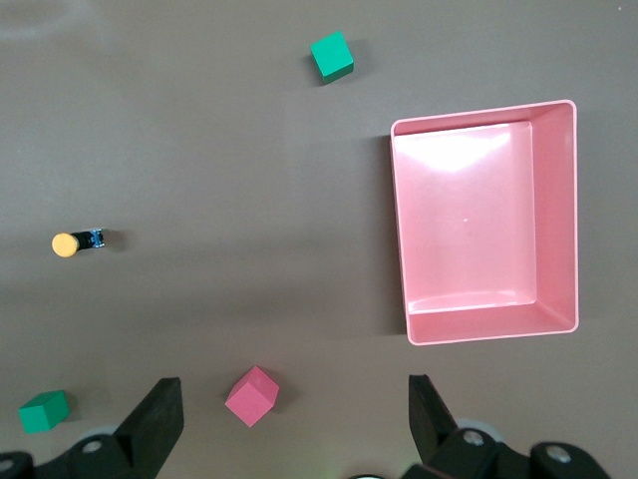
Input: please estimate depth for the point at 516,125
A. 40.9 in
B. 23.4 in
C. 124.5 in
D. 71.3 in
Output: B.
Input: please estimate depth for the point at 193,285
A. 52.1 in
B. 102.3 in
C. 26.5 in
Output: C.
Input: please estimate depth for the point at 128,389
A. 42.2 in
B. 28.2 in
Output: B.
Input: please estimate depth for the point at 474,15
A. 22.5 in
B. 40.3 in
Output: A.
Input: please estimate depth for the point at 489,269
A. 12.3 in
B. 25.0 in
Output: B.
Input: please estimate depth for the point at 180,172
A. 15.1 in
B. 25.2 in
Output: B.
